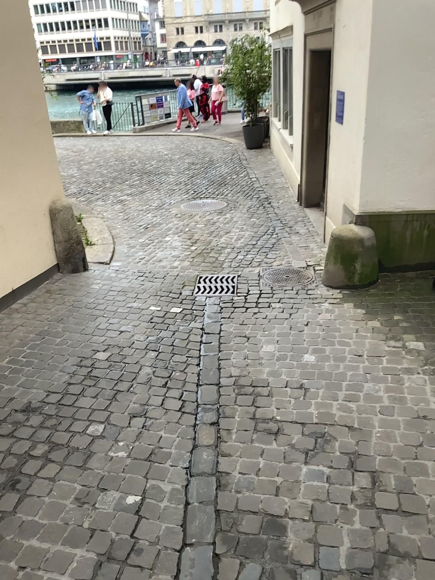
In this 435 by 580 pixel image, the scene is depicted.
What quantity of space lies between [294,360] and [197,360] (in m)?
0.62

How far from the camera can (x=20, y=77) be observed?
382 cm

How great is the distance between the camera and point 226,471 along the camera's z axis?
2.18 meters

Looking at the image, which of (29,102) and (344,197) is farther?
(344,197)

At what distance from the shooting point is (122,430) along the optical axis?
8.05ft

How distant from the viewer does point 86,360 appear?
3.11 meters

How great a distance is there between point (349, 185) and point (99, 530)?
11.9 feet

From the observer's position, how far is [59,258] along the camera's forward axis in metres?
4.54

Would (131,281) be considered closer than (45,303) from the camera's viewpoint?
No

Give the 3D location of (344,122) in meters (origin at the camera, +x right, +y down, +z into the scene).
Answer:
(1.19, -1.50, 4.48)

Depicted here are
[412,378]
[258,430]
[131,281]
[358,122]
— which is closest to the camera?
[258,430]

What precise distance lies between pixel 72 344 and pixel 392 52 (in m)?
3.12

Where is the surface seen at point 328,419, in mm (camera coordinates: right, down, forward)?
(568, 687, 2447)

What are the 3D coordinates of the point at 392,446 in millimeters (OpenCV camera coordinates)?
(806, 748, 2217)

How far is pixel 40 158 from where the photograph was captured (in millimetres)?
4180

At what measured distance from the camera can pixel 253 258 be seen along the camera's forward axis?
4977 mm

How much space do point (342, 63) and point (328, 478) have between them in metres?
3.78

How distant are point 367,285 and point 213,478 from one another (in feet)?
7.92

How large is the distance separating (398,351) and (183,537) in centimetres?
180

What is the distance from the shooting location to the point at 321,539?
1.79 meters

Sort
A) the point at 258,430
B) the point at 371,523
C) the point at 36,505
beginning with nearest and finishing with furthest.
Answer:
the point at 371,523 → the point at 36,505 → the point at 258,430

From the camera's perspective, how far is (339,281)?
13.4 ft
